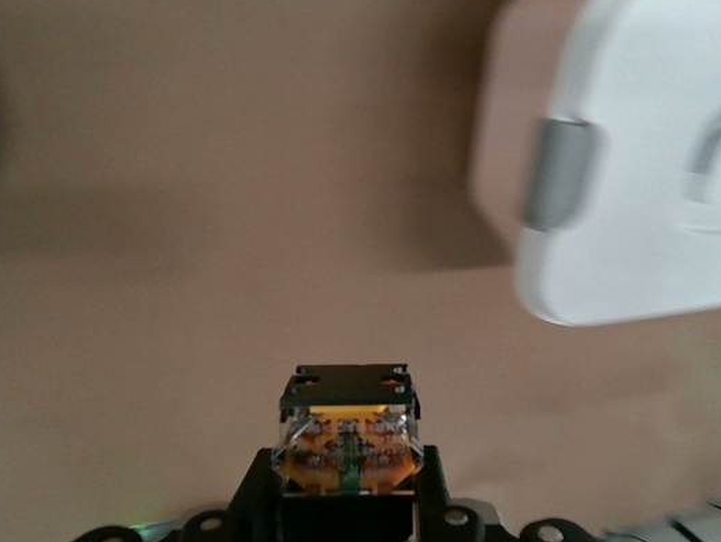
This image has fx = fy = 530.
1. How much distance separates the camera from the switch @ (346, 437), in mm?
137 mm
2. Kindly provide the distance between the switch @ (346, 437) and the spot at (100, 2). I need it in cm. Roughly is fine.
32 cm
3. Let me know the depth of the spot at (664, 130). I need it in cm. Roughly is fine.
29 cm
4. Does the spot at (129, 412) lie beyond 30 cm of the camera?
Yes
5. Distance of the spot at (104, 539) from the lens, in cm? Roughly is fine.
11 cm
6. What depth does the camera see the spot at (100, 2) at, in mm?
330 mm
